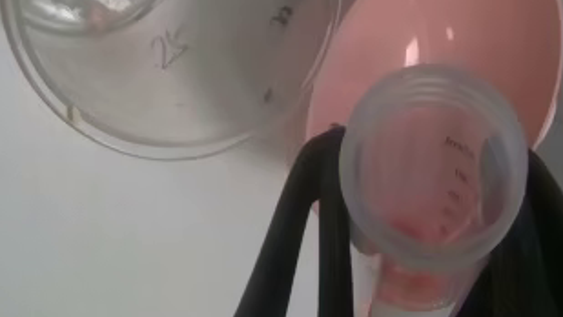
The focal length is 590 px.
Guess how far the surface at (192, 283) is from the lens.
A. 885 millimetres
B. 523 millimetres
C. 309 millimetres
C. 309 millimetres
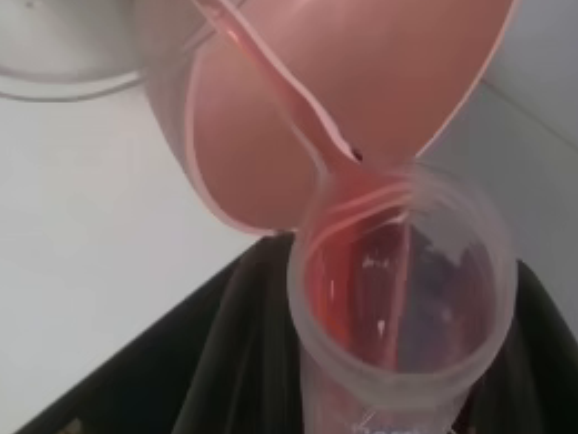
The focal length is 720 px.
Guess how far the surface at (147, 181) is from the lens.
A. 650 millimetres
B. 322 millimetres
B. 322 millimetres
